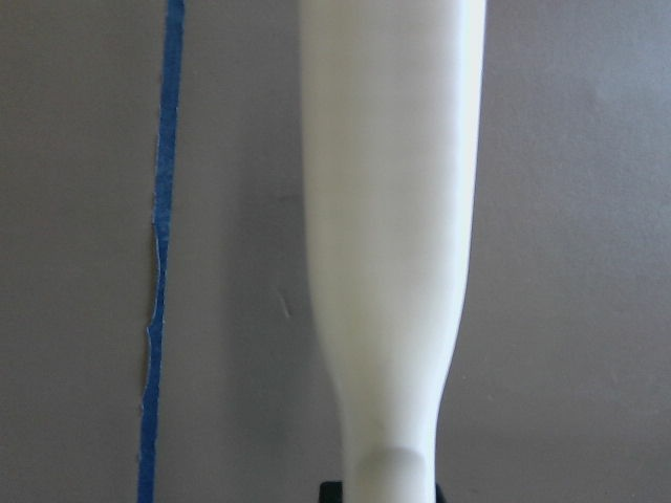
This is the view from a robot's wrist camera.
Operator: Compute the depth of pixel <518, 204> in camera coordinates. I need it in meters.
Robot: 0.306 m
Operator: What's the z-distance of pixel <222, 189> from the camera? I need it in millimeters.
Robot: 283 mm
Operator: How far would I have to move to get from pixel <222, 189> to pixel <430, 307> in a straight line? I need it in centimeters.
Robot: 18.6 cm
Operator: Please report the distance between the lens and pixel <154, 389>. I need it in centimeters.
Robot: 30.4 cm
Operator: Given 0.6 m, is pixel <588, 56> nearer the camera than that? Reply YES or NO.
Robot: YES
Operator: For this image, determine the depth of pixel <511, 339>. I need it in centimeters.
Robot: 32.6 cm
